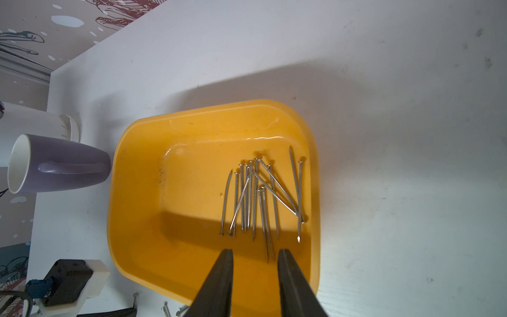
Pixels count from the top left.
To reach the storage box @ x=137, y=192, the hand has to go left.
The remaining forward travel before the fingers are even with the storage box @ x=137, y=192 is thirteen centimetres.
